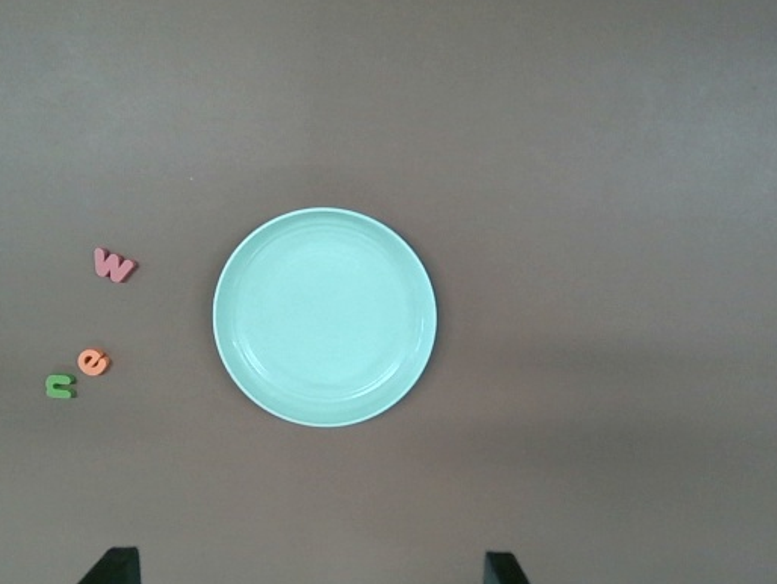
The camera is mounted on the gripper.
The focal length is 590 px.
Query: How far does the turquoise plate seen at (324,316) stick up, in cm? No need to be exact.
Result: 2 cm.
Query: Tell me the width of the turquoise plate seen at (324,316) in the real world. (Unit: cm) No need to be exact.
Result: 20 cm.
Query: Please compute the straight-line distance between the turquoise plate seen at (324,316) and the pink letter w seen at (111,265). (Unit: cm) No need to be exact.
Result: 20 cm.
